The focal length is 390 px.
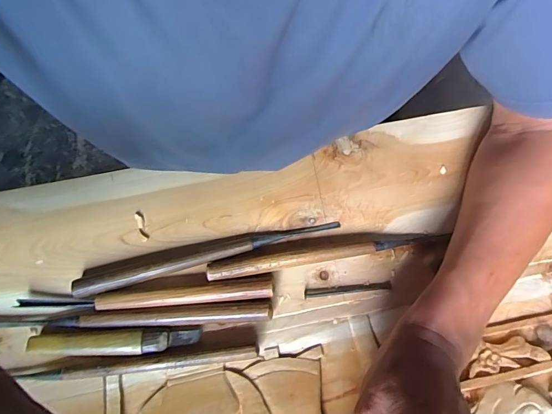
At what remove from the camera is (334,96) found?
0.281m

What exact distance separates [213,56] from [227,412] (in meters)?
0.272

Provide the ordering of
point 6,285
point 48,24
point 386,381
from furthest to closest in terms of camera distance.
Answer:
point 6,285
point 386,381
point 48,24

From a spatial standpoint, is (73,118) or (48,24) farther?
(73,118)

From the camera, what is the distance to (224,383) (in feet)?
1.081

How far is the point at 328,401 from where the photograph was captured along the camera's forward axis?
31.9cm

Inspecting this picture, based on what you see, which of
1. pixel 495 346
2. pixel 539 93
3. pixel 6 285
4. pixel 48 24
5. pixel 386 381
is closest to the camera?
pixel 48 24

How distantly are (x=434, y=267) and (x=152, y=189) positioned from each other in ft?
0.924

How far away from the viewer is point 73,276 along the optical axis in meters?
0.365

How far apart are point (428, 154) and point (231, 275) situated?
23.2 cm

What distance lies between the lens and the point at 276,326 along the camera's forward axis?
0.349m

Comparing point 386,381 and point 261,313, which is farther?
point 261,313

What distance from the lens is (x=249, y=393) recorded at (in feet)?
1.059

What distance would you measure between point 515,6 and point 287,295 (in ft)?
0.925

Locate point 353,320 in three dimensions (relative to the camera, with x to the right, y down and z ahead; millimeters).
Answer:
(71, 104, 351)

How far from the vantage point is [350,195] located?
0.384 m

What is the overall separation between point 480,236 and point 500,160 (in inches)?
3.02

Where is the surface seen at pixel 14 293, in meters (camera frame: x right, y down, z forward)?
(-0.238, 0.079, 0.360)

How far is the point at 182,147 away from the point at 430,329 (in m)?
0.250

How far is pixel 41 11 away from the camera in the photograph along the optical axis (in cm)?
21.5

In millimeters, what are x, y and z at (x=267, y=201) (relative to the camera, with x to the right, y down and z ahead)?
(-8, -5, 381)

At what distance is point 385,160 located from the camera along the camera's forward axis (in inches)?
15.37
